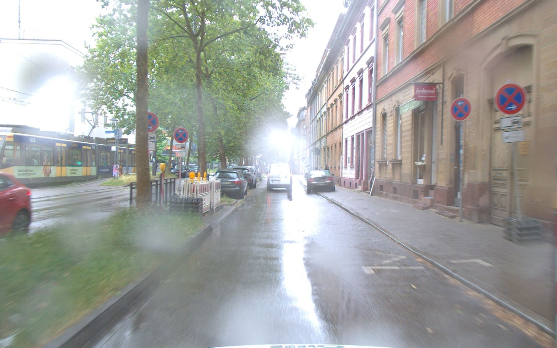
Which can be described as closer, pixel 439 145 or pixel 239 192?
pixel 439 145

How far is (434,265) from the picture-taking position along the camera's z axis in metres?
7.74

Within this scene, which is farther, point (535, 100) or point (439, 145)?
point (439, 145)

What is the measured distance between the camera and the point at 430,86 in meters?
14.6

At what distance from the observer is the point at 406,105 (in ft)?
56.1

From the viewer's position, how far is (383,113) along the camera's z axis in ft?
75.3

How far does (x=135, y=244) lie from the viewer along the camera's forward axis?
25.4 feet

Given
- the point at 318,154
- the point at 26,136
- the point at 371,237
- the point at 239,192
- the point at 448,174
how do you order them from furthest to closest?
the point at 318,154 > the point at 26,136 > the point at 239,192 > the point at 448,174 > the point at 371,237

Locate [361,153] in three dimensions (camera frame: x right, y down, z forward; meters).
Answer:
(4.81, -1.03, 28.64)

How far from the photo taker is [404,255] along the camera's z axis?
8525 millimetres

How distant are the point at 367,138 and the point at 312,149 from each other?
130 feet

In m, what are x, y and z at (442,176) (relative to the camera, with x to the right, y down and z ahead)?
(4.99, 0.15, 14.67)

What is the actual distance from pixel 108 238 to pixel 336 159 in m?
33.9

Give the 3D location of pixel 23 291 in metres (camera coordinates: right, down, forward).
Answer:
(-2.82, 1.24, 5.10)

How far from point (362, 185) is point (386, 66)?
7.37 metres

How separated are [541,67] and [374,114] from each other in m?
15.5

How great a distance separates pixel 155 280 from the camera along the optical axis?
6.58m

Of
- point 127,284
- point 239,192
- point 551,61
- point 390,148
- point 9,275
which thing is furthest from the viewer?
point 239,192

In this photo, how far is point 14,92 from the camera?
4787 centimetres

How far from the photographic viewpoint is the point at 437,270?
748cm

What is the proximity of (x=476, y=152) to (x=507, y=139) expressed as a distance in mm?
2957

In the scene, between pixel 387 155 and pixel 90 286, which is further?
pixel 387 155

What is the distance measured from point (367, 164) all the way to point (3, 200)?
21146 millimetres
